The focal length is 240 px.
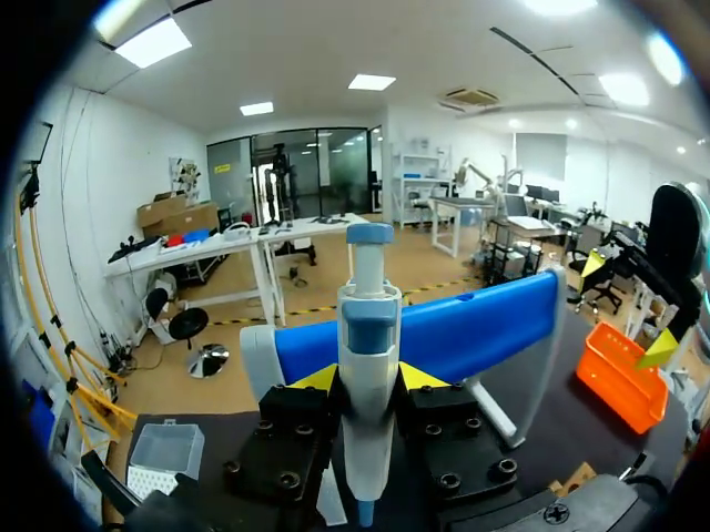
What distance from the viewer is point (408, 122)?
3.918m

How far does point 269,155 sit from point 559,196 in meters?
6.751

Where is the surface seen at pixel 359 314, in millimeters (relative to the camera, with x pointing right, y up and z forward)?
(-3, -14, 91)

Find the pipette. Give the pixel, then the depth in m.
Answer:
(369, 320), 0.090 m

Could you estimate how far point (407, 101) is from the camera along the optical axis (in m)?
3.492

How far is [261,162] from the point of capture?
15.168ft

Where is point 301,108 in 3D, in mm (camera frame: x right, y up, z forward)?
(-1309, 3397, 3692)

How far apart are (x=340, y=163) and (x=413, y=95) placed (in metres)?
2.547

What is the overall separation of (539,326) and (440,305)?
13.0 centimetres

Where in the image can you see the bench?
(554, 403)

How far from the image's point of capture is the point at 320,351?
0.425 feet

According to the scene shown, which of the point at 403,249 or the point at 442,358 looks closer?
the point at 442,358

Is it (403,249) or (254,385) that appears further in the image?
(403,249)

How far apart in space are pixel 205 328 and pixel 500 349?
7.416ft

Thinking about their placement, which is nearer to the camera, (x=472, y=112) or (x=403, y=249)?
(x=403, y=249)

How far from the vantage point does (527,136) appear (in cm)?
401.3

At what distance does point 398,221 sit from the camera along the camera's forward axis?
4662 mm

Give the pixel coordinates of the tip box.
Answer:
[164, 452]

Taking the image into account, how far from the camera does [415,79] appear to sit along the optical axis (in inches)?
95.65

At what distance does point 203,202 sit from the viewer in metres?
4.056
